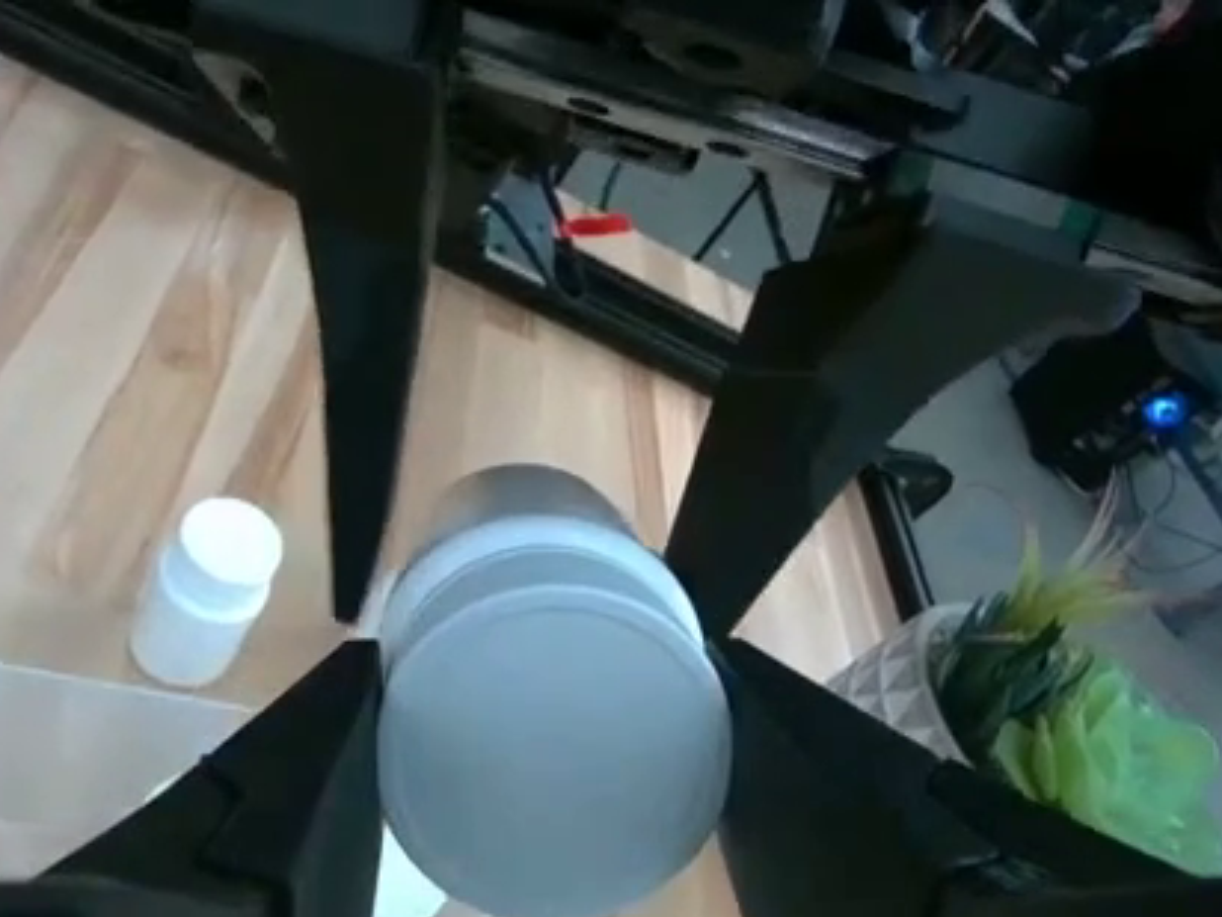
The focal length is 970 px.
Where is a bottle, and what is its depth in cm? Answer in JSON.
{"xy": [212, 577], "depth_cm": 31.9}
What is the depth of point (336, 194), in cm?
12.0
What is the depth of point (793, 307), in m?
0.15
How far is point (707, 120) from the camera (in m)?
0.13
